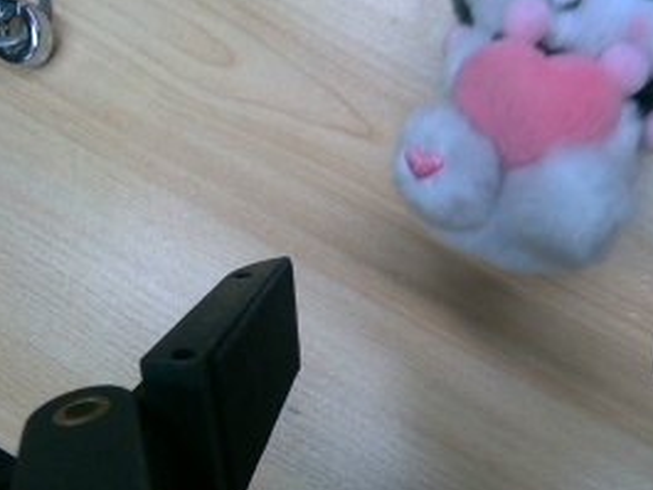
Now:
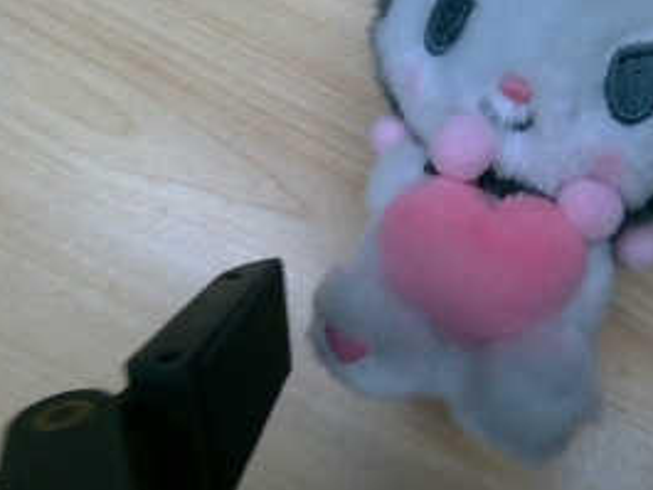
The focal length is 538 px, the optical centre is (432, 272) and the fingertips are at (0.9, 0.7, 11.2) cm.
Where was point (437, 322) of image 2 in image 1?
[499, 136]
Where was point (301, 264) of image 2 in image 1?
[363, 178]
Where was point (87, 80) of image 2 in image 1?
[202, 23]
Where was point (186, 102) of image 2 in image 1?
[281, 43]
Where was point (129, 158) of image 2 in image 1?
[226, 85]
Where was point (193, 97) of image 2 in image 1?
[288, 39]
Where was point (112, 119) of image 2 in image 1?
[217, 54]
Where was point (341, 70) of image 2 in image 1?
[413, 22]
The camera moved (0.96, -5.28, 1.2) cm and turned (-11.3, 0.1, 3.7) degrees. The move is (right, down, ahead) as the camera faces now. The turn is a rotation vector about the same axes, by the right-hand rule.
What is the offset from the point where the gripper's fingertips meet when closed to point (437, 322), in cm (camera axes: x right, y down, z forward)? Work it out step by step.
Same point in image 1: (499, 136)
Lens distortion: small
Corrected for the turn = (499, 136) rotated by (11.3, -0.1, -3.7) degrees = (490, 11)
Shift in y = 11 - 322 = -311 px
Pixels from centre = 11 - 272 = -261 px
Depth = (focal length × move down - pixels from centre × move ahead) / shift = (538 × (-5.28) - (-261) × 1.2) / (-311) = (-2840.64 - (-313.2)) / (-311) = -2527.44 / (-311) = 8.1 cm
Right of the camera = (x - centre x) × depth / focal length = (437 - 432) × 8.1 / 538 = 0.1 cm
Down from the camera = (y - centre y) × depth / focal length = (322 - 272) × 8.1 / 538 = 0.8 cm
From the fingertips = (right, down, depth) - fingertips = (0.1, 0.8, 8.1) - (0.9, 0.7, 11.2) = (-0.8, 0.1, -3.1) cm
Is that point where the fingertips would close? maybe
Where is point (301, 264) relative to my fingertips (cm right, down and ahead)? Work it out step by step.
Same point in image 1: (363, 178)
Lens distortion: small
Corrected for the turn = (363, 178) rotated by (11.3, -0.1, -3.7) degrees = (348, 68)
Shift in y = 68 - 264 = -196 px
Pixels from centre = 68 - 272 = -204 px
Depth = (focal length × move down - pixels from centre × move ahead) / shift = (538 × (-5.28) - (-204) × 1.2) / (-196) = (-2840.64 - (-244.8)) / (-196) = -2595.84 / (-196) = 13.2 cm
Right of the camera = (x - centre x) × depth / focal length = (301 - 432) × 13.2 / 538 = -3.2 cm
Down from the camera = (y - centre y) × depth / focal length = (264 - 272) × 13.2 / 538 = -0.2 cm
From the fingertips = (right, down, depth) - fingertips = (-3.2, -0.2, 13.2) - (0.9, 0.7, 11.2) = (-4.1, -0.9, 2.0) cm
Is that point where the fingertips would close? no
